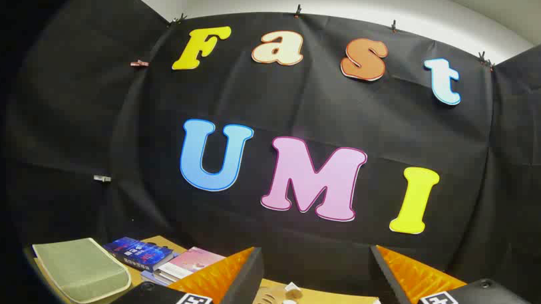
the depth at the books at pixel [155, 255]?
61.2 cm

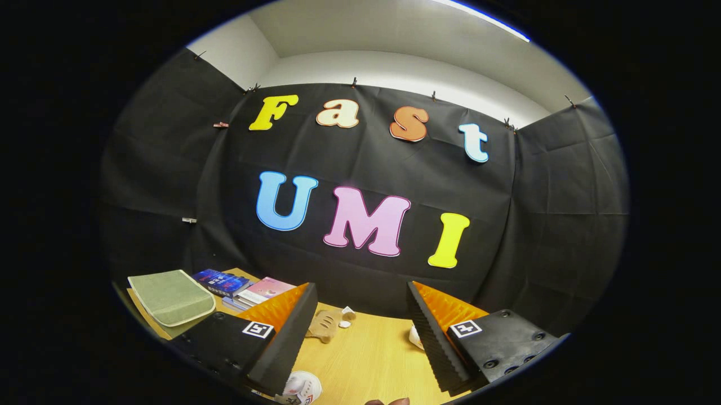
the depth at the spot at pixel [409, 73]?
93.7 cm

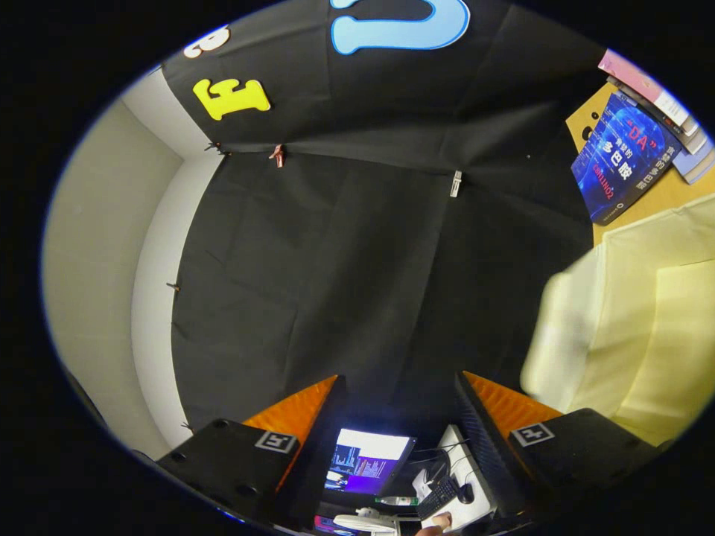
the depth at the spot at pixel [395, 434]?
65.4 cm

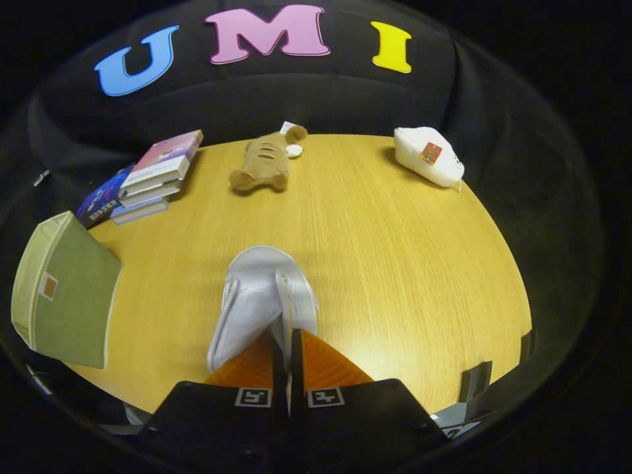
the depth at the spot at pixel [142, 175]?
33.5 cm

